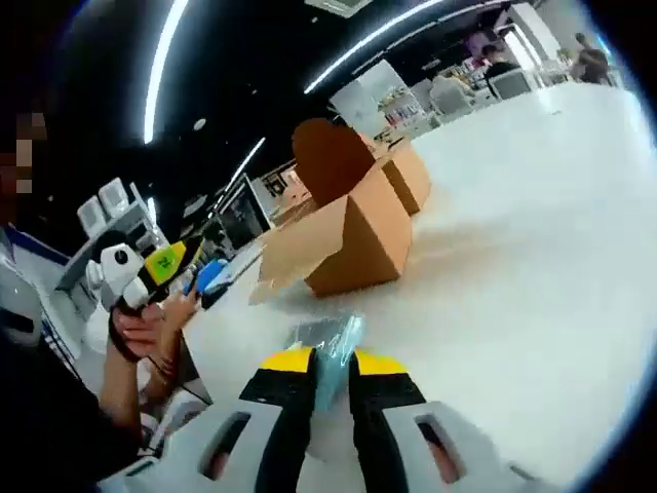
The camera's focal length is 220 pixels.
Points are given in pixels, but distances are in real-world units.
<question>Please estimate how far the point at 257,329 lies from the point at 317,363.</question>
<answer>6.8 in.</answer>
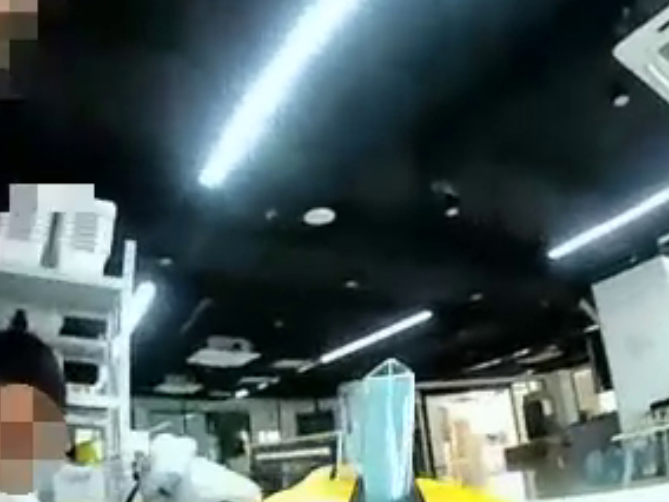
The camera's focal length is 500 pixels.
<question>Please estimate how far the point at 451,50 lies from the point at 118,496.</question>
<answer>101.1 in.</answer>
